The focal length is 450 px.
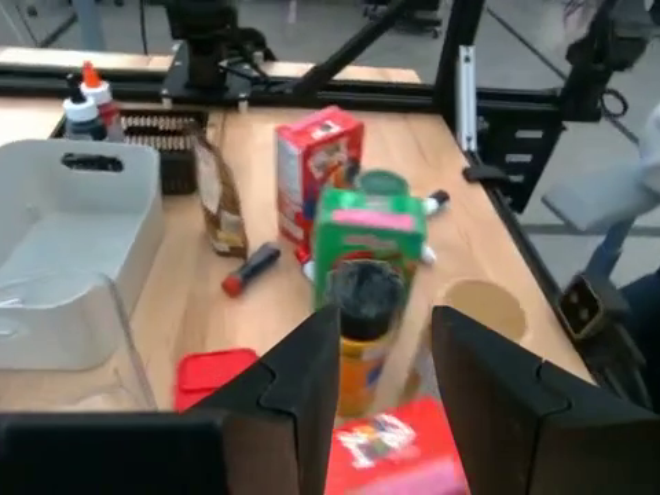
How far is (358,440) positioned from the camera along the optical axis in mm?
184

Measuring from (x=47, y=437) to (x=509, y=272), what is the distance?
18.23 inches

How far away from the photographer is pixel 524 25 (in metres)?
4.162

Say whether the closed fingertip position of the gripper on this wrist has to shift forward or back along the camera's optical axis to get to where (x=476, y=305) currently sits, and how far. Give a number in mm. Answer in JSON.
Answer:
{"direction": "forward", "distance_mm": 168}

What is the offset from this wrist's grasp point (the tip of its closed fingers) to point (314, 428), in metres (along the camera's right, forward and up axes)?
(-0.017, -0.035, -0.010)

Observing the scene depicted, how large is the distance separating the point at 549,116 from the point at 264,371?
78.2 centimetres

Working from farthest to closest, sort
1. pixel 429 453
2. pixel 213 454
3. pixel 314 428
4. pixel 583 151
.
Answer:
pixel 583 151 → pixel 429 453 → pixel 314 428 → pixel 213 454

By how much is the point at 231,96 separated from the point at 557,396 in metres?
0.659

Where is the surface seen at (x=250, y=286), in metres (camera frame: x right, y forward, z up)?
(-0.072, 0.409, -0.036)

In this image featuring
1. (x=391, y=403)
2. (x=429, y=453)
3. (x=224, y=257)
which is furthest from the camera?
(x=224, y=257)

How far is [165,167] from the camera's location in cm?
47.0

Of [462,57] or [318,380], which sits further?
[462,57]

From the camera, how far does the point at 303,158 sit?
1.238 feet

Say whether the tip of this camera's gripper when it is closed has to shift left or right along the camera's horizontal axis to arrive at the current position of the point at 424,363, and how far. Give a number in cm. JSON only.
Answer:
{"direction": "right", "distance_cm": 4.9}

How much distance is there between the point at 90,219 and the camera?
45.3 centimetres

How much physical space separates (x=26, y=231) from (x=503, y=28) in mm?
4530

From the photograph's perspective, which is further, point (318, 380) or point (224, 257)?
point (224, 257)

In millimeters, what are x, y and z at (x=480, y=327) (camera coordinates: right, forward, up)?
(31, 89, -16)

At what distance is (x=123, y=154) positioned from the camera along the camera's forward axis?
42.4 cm

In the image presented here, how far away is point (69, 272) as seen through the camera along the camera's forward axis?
0.400m

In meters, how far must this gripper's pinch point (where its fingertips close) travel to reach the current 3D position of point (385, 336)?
0.160

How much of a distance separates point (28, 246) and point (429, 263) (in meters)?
0.382

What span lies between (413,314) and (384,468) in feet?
0.765

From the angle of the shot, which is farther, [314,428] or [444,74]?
[444,74]

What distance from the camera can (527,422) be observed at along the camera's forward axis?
2.34 inches

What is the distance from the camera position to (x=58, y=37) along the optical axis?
2.926 metres

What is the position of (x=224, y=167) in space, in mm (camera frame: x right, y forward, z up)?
(-86, 370, 66)
